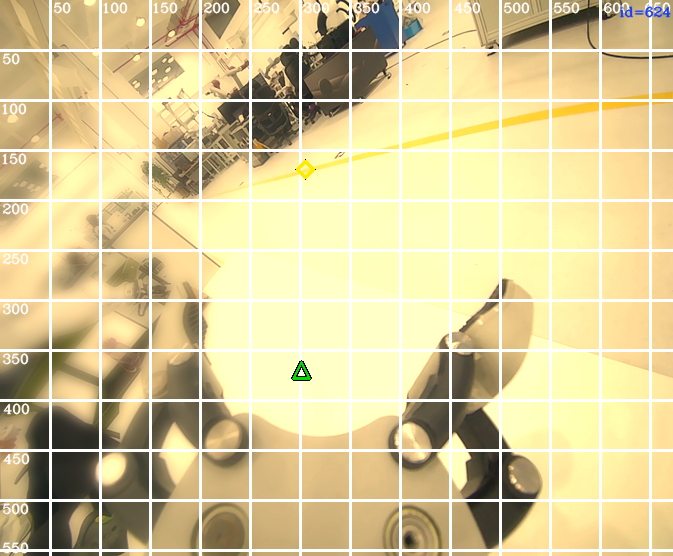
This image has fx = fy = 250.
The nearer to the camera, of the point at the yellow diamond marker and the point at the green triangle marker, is the point at the green triangle marker.
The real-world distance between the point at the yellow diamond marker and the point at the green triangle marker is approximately 289.4 cm.
